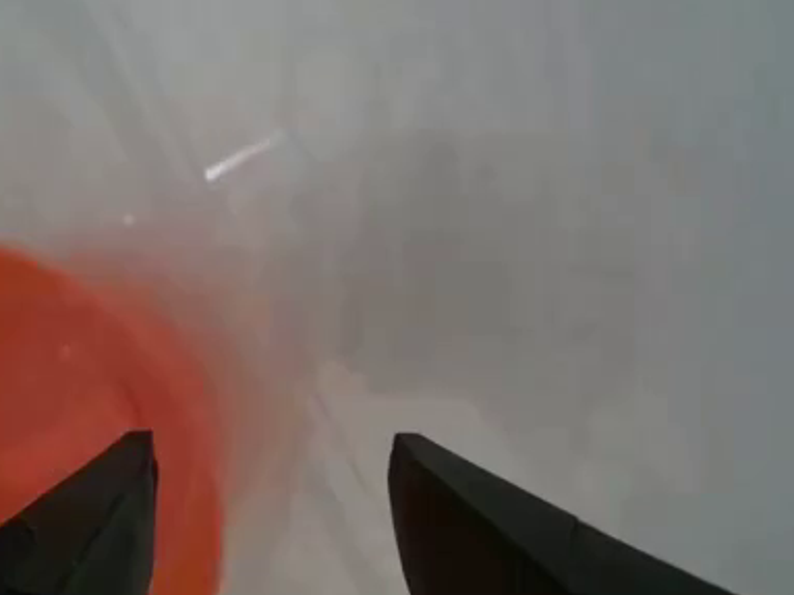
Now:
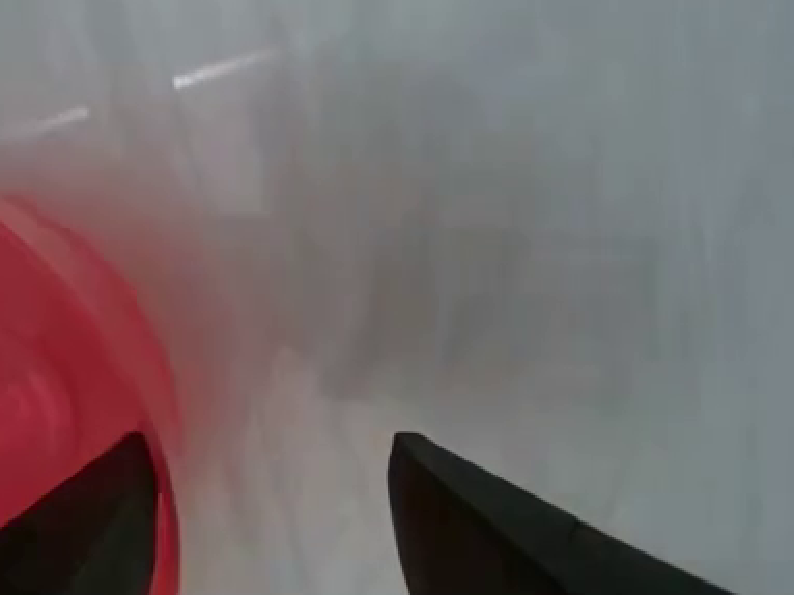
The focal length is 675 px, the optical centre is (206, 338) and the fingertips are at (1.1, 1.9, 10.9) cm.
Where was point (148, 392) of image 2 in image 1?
[195, 411]
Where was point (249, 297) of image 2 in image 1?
[275, 321]
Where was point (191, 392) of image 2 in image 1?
[233, 408]
